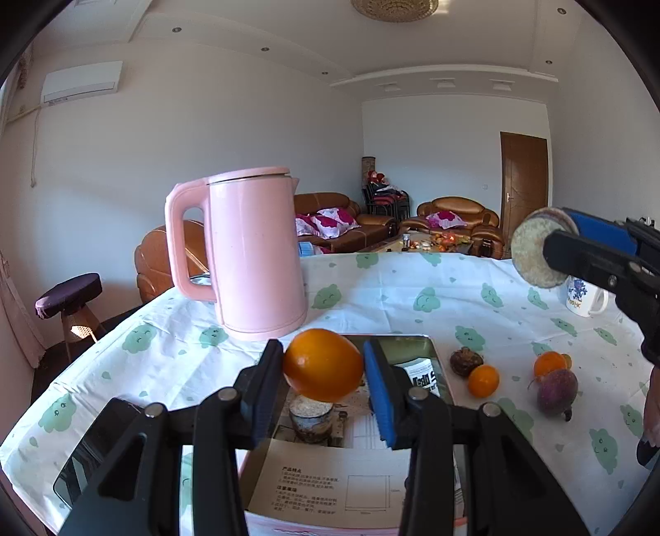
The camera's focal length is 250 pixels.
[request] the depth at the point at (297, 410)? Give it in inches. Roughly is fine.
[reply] The point at (297, 410) sits about 7in away.
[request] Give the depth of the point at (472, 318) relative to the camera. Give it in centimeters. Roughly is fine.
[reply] The depth is 35cm.
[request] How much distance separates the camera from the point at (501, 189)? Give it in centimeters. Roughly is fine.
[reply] Depth: 316cm.
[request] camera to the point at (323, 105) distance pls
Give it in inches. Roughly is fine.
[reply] 128in or so.
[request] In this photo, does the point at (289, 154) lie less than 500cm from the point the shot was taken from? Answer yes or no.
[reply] yes
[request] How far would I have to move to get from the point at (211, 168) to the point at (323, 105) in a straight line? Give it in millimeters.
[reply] It comes to 2240mm.
